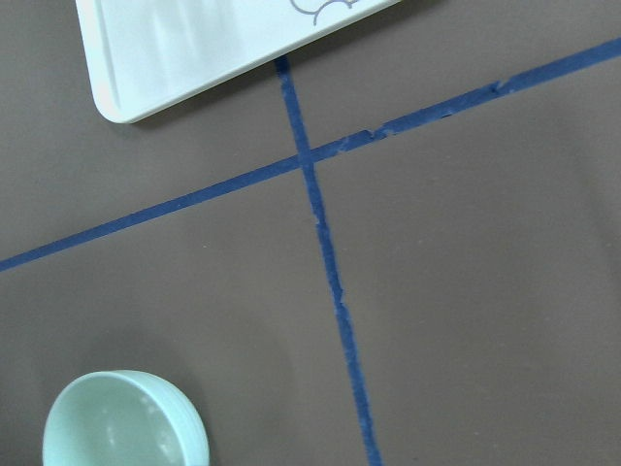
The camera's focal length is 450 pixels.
Relative to the camera, is the point at (462, 176) farther off than the point at (276, 117)? True or false? False
how far between the point at (276, 117) and the point at (473, 138)
Report lengths in centimeters. No need to be exact. ~14 cm
hey which is further back, the point at (576, 197) or the point at (280, 431) The point at (280, 431)
Looking at this photo, what's the depth of the point at (441, 216) in centimeters? No need to be exact. ~29 cm
